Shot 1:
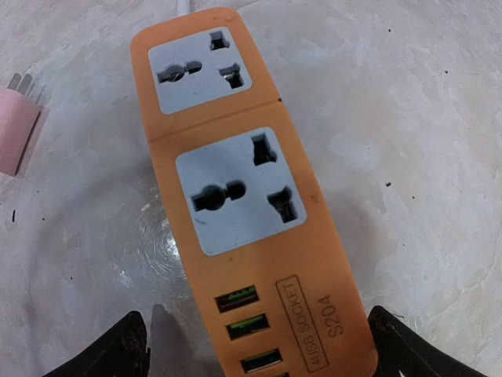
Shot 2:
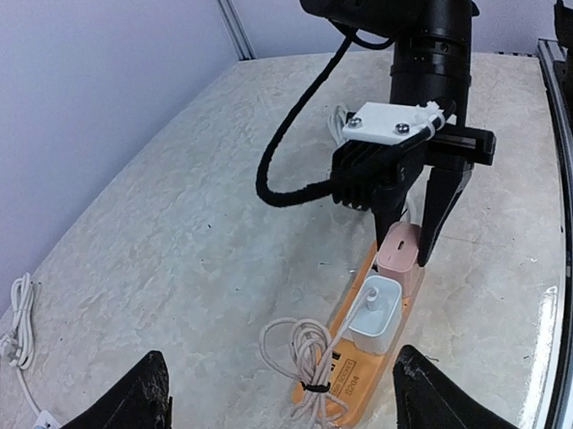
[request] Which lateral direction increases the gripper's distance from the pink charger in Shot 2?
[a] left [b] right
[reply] a
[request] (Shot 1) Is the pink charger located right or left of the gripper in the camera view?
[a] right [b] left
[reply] b
